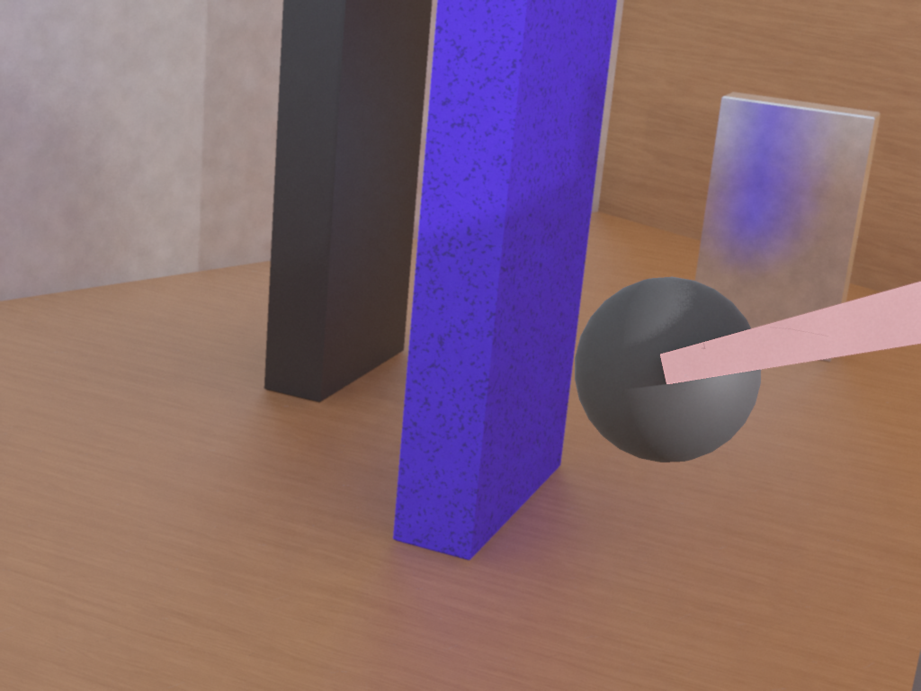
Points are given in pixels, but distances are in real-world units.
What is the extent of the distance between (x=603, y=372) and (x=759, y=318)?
3397mm

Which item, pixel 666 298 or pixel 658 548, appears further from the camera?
pixel 658 548

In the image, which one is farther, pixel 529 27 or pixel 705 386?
pixel 529 27

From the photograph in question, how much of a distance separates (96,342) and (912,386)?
198.5 centimetres

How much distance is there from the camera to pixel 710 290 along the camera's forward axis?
13.77 inches

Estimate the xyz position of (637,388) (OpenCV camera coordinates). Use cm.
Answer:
(4.2, 1.0, 33.7)

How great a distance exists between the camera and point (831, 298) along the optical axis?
3571 millimetres

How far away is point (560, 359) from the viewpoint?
2643 mm

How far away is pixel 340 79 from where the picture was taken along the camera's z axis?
9.175 ft

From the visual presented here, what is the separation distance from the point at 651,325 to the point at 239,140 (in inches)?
143.03

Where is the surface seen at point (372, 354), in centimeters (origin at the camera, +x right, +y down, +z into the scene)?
(-20.1, 2.2, 322.1)

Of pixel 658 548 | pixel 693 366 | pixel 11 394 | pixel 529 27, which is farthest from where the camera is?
pixel 11 394

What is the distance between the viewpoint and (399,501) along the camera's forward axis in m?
2.39

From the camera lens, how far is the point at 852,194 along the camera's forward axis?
348.6cm

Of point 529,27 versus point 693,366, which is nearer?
point 693,366

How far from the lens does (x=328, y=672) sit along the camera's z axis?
6.572 feet

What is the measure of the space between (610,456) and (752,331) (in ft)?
8.45

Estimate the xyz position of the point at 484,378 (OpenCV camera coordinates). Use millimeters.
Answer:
(39, 53, 2271)

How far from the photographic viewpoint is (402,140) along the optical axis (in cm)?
313.6

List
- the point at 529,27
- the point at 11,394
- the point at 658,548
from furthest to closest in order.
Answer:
the point at 11,394 > the point at 658,548 > the point at 529,27

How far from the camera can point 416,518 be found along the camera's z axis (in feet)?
7.84

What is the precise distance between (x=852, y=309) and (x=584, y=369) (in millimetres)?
70

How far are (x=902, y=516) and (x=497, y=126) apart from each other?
1.19 metres
